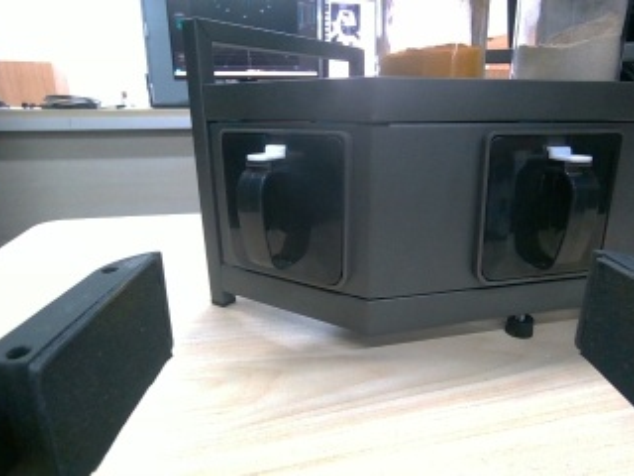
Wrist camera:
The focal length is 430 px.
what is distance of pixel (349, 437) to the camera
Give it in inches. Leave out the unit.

6.0

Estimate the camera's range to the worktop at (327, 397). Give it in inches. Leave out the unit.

6.9

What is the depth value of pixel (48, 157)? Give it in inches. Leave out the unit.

56.5

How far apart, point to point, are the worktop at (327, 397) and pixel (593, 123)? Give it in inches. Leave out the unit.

6.9

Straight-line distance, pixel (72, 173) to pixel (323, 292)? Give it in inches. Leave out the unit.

60.2

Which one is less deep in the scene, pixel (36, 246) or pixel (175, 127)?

pixel (36, 246)

